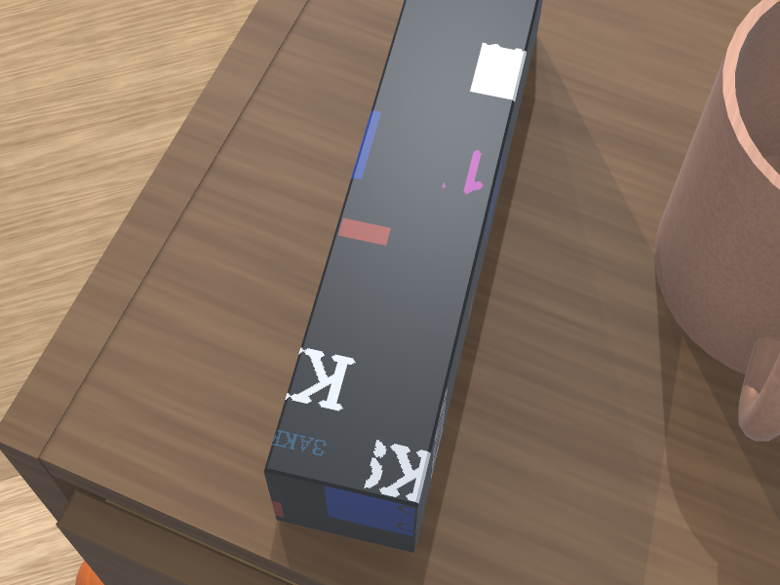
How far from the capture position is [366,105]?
416 millimetres

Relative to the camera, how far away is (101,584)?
878 millimetres

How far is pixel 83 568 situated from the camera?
0.893m

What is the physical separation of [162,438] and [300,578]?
0.056 metres

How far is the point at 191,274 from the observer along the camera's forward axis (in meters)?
0.388

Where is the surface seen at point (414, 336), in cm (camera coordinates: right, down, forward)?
(0.6, 1.1, 33.2)

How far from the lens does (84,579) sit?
88.6 centimetres

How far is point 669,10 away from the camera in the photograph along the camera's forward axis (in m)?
0.433

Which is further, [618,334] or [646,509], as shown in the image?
[618,334]

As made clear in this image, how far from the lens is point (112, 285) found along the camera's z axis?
0.386 metres

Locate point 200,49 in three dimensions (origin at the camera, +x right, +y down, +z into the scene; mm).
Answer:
(-326, -418, 2205)

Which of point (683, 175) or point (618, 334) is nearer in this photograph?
point (683, 175)

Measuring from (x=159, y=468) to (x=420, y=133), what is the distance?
11.9 centimetres

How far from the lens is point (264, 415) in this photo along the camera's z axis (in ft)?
1.207

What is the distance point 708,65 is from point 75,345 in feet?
0.728

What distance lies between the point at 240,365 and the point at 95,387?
4.2 cm

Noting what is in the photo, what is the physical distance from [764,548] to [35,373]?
21.2 cm

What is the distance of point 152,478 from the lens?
36.0cm

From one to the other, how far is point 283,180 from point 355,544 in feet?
0.389

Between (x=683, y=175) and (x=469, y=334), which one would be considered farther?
(x=469, y=334)

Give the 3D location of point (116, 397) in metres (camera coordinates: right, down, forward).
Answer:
(-0.079, 0.030, 0.370)
